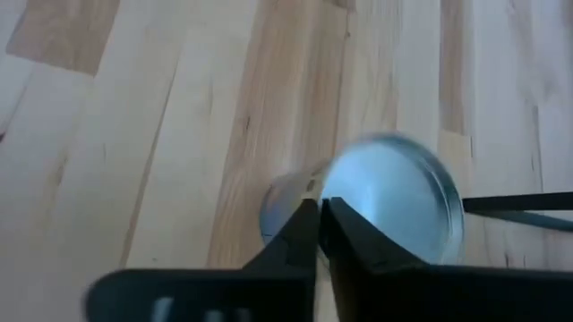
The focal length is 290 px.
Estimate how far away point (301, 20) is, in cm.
21.7
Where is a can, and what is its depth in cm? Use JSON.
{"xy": [385, 173], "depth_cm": 12.3}
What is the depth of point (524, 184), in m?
0.26
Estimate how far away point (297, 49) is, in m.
0.21
